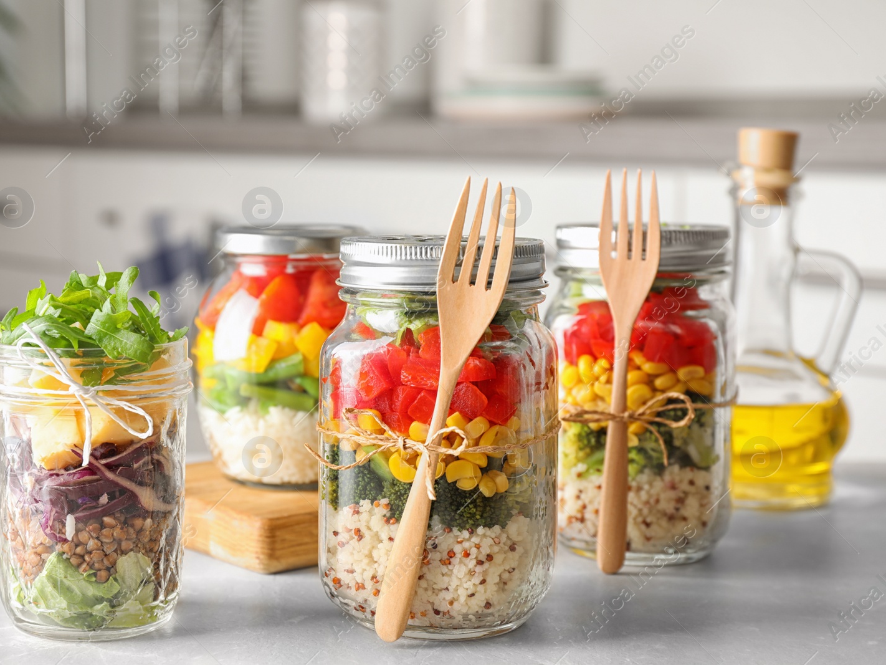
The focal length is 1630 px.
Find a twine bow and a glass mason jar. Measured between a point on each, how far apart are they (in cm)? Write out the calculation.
Twine bow: pixel (415, 445), depth ≈ 56.2 cm
Glass mason jar: pixel (468, 487), depth ≈ 56.7 cm
Offset across the image ≈ 2.4 cm
Depth offset = 56.7 - 56.2 = 0.5 cm
Total distance = √(offset across the image² + depth offset²) = √(2.4² + 0.5²) = 2.5 cm
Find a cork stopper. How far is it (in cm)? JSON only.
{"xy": [766, 164], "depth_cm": 71.7}
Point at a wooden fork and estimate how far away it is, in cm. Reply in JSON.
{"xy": [455, 349], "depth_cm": 55.9}
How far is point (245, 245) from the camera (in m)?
0.703
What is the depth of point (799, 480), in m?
0.772
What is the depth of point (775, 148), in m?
0.712
